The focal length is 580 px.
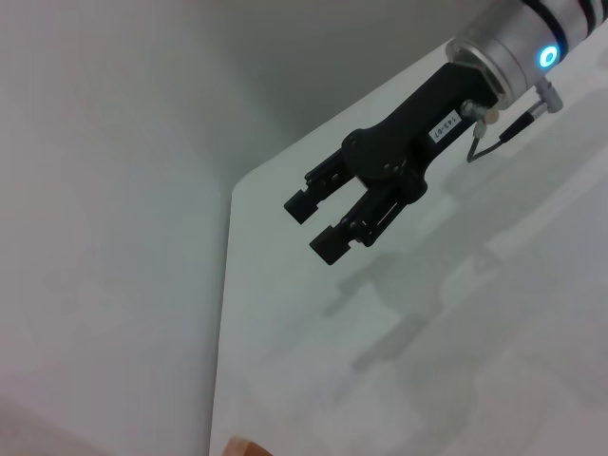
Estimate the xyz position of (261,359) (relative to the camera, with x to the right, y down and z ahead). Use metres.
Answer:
(-0.030, 0.106, 0.475)

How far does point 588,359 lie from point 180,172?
0.46m

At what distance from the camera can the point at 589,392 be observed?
306mm

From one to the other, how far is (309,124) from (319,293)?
66.8 centimetres

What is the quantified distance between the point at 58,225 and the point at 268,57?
0.64 metres

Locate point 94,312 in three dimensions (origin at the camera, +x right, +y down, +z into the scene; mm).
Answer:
(-157, 63, 449)

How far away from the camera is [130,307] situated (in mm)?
485

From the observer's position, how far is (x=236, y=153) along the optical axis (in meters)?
0.80

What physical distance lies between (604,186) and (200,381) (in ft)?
1.17

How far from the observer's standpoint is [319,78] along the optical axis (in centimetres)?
104.7

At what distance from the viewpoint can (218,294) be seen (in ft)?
1.97

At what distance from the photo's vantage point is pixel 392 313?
423 mm

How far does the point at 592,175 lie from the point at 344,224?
198 millimetres

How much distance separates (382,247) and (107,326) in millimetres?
227

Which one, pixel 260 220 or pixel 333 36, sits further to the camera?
pixel 333 36

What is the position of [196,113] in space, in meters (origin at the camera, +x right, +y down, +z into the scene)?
(-0.132, -0.152, 0.749)

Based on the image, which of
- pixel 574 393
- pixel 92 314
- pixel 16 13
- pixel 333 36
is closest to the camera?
pixel 574 393

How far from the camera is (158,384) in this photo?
1.557ft

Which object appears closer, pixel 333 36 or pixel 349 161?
pixel 349 161

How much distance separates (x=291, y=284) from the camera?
0.52 m

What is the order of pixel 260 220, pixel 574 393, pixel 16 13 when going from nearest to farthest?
pixel 574 393 < pixel 16 13 < pixel 260 220

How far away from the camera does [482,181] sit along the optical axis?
45.7 cm

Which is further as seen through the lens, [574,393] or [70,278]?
[70,278]
